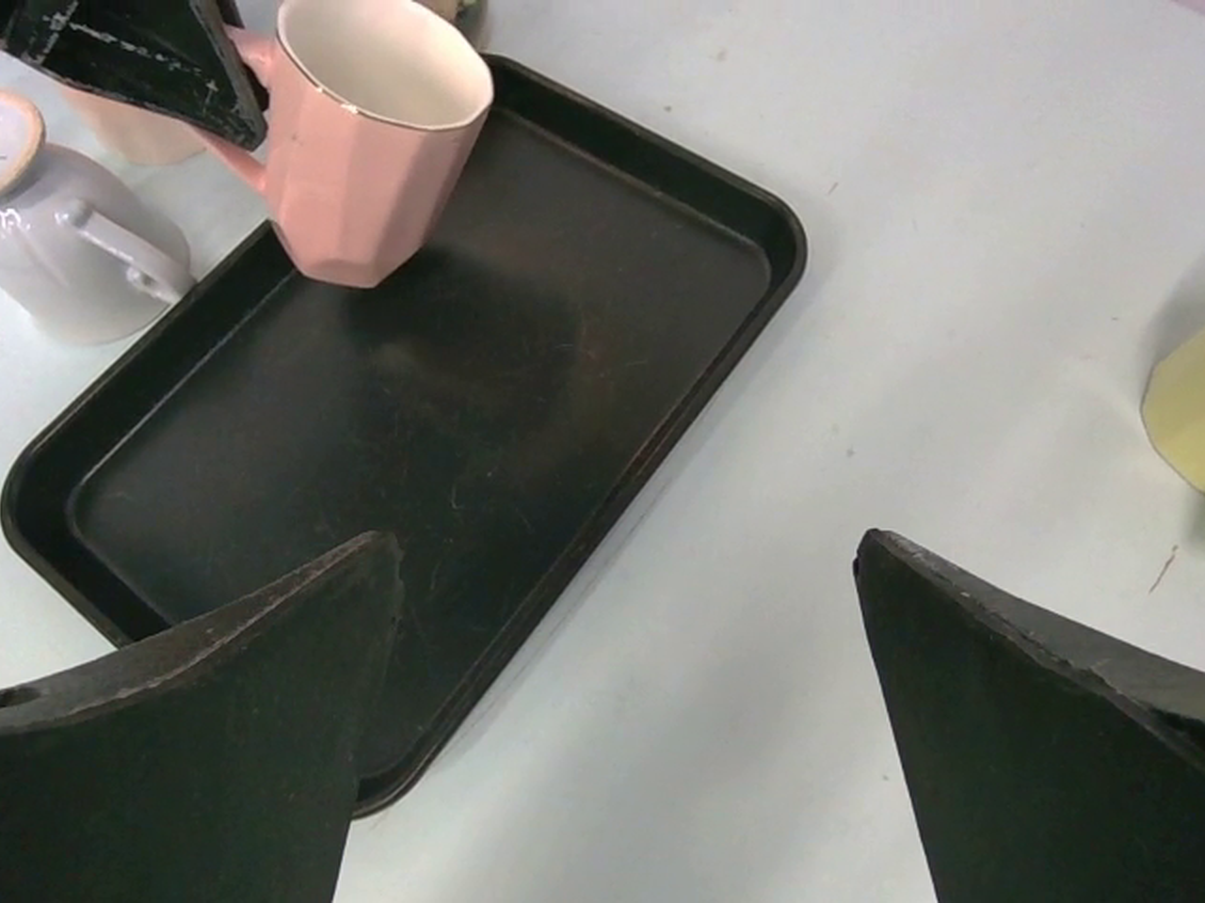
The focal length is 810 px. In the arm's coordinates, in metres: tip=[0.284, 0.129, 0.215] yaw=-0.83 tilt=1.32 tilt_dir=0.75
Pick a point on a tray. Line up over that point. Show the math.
Tray: at (484, 452)
Spot straight below the gripper: (651, 703)
Error right in the picture ≈ -0.077 m
Error up in the picture ≈ 0.113 m
Picture right, in the arm's axes = (cos(yaw), sin(yaw)) = (cos(-0.83), sin(-0.83)) = (0.675, -0.738)
Picture up, in the arm's axes = (-sin(yaw), cos(yaw)) = (0.738, 0.675)
Move = error right * picture right + error up * picture up = -0.077 * (0.675, -0.738) + 0.113 * (0.738, 0.675) = (0.031, 0.133) m
New position = tip + move = (0.284, 0.129) + (0.031, 0.133) = (0.315, 0.262) m
Distance to move = sqrt(0.031^2 + 0.133^2) = 0.137 m
Lined up before moving (within 0.02 m)? 0.137 >= 0.02, so no
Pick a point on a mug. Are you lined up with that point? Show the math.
Mug: at (373, 158)
Spot straight below the gripper: (651, 703)
Error right in the picture ≈ -0.105 m
Error up in the picture ≈ 0.192 m
Picture right, in the arm's axes = (cos(yaw), sin(yaw)) = (cos(-0.83), sin(-0.83)) = (0.675, -0.738)
Picture up, in the arm's axes = (-sin(yaw), cos(yaw)) = (0.738, 0.675)
Move = error right * picture right + error up * picture up = -0.105 * (0.675, -0.738) + 0.192 * (0.738, 0.675) = (0.071, 0.207) m
New position = tip + move = (0.284, 0.129) + (0.071, 0.207) = (0.355, 0.336) m
Distance to move = sqrt(0.071^2 + 0.207^2) = 0.219 m
Lined up (within 0.02 m)? 0.219 >= 0.02, so no
